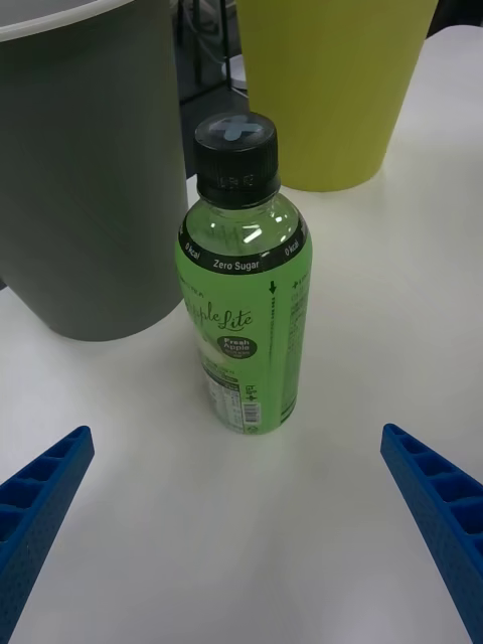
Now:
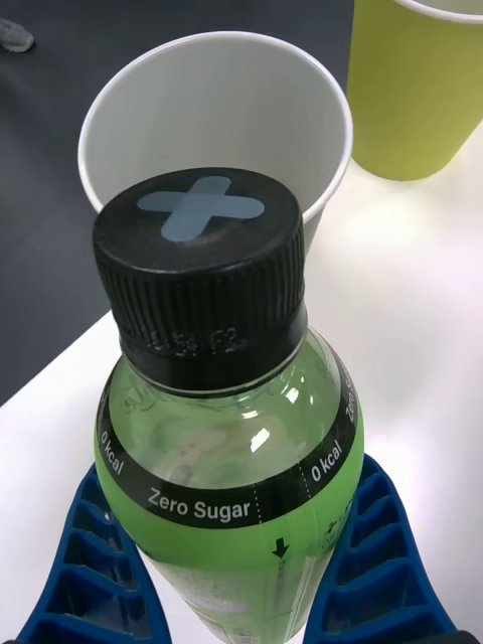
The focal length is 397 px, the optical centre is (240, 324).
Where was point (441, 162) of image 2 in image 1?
[362, 165]
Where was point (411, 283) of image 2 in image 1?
[337, 288]
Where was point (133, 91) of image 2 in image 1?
out of view
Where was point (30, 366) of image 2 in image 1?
out of view
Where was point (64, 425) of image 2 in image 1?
out of view
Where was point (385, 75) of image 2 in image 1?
[268, 36]
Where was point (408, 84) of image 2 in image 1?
[291, 38]
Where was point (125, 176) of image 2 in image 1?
out of view
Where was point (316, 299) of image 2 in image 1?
hidden
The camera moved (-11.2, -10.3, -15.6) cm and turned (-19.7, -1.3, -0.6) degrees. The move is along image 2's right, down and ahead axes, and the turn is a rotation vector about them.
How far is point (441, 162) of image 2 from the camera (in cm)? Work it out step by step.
Same point in image 1: (362, 165)
Lens distortion: small
With the camera's turn undone = (362, 165) rotated by (19.7, 1.3, 0.6) degrees = (406, -28)
Shift in y = -28 - 162 = -190 px
Pixels from centre = -28 - 324 = -352 px
Depth = (focal length * move down - pixels from centre * move ahead) / shift = (397 * (-10.3) - (-352) * (-15.6)) / (-190) = (-4089.1 - 5491.2) / (-190) = -9580.3 / (-190) = 50.4 cm
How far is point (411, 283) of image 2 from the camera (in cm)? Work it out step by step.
Same point in image 1: (337, 288)
Lens distortion: small
With the camera's turn undone = (337, 288) rotated by (19.7, 1.3, 0.6) degrees = (358, 140)
Shift in y = 140 - 283 = -143 px
Pixels from centre = 140 - 324 = -184 px
Depth = (focal length * move down - pixels from centre * move ahead) / shift = (397 * (-10.3) - (-184) * (-15.6)) / (-143) = (-4089.1 - 2870.4) / (-143) = -6959.5 / (-143) = 48.7 cm
